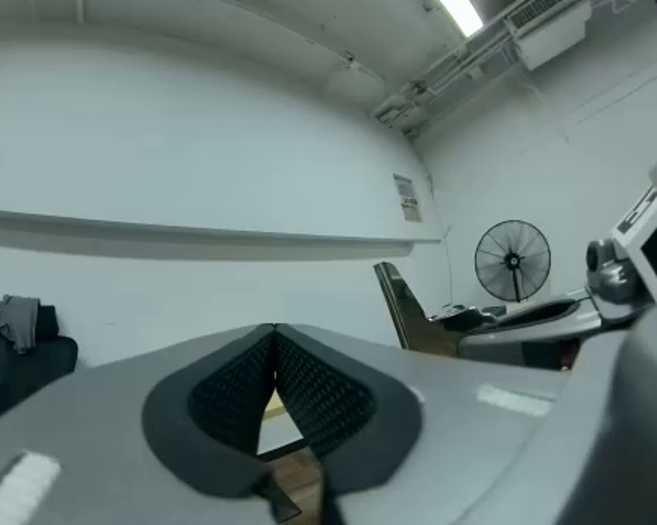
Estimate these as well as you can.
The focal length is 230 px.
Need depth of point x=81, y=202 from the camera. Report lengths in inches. about 26.8 in
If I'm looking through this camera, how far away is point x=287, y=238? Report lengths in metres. about 1.628 m
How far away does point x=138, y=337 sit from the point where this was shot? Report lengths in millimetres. about 942 mm
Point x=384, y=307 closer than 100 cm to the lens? no
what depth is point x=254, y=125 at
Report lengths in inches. about 56.3 in
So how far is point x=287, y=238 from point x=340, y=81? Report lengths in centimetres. about 191.4 cm
